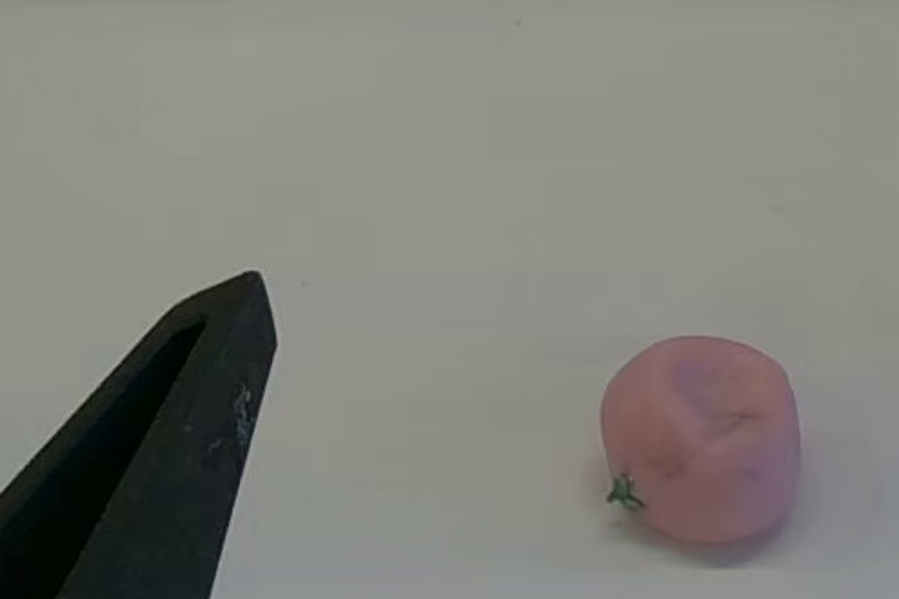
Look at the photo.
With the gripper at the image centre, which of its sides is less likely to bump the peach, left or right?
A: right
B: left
B

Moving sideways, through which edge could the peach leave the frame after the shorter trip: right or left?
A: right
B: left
A

